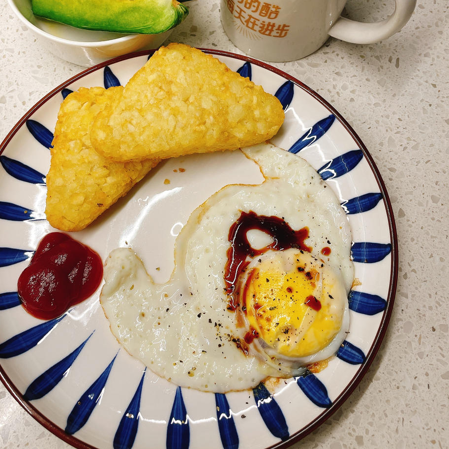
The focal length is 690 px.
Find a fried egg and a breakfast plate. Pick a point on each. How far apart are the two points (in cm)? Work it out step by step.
Fried egg: pixel (241, 283), depth ≈ 36.7 cm
Breakfast plate: pixel (149, 227), depth ≈ 37.5 cm
Offset in the image plane ≈ 5.7 cm
Depth offset = 37.5 - 36.7 = 0.8 cm
Total distance = √(offset in the image plane² + depth offset²) = √(5.7² + 0.8²) = 5.8 cm
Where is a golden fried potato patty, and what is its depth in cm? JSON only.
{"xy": [184, 109], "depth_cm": 35.6}
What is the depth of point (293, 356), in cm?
34.3
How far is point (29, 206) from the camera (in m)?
0.375
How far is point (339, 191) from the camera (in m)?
0.376
